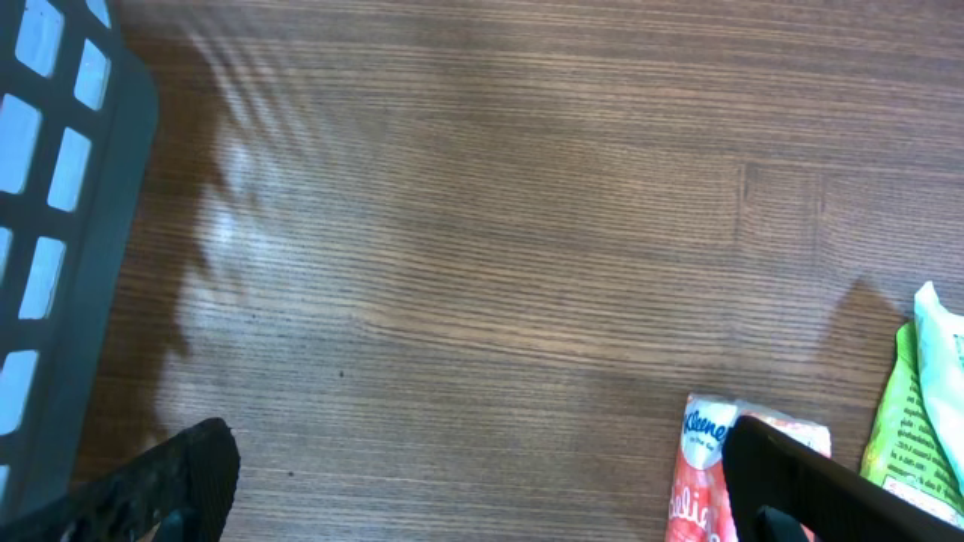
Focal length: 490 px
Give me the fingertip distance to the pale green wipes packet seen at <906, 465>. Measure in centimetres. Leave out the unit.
19.8

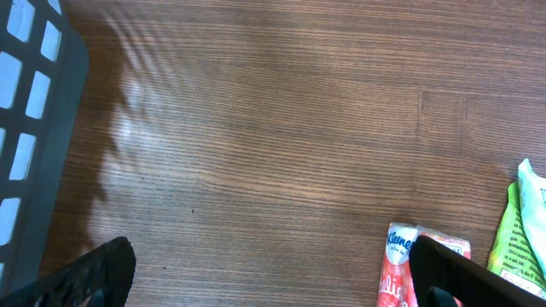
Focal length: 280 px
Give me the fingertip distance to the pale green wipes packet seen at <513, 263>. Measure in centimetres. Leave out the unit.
19.8

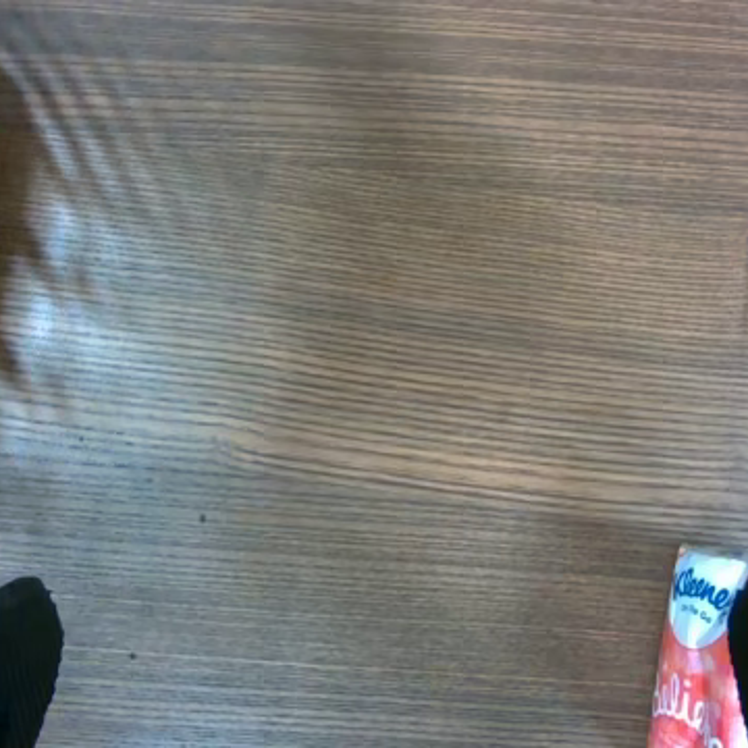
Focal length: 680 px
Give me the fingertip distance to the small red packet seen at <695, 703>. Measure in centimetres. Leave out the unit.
12.2

